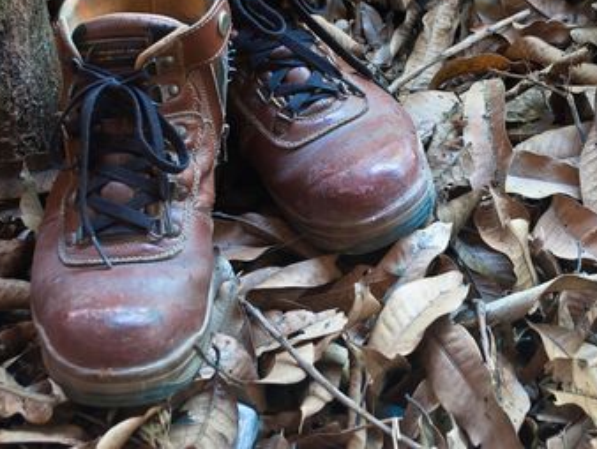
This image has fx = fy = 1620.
the small stick at pixel (458,48) longest visible dimension - 12 centimeters
the boot sole at pixel (140,377) measured width - 10 centimeters
distant one of the small stick at pixel (458,48), the pair of hiking boots - the small stick
the brown fallen leaf at pixel (532,297) distance from the pair of hiking boots at pixel (177,144) - 23 centimeters
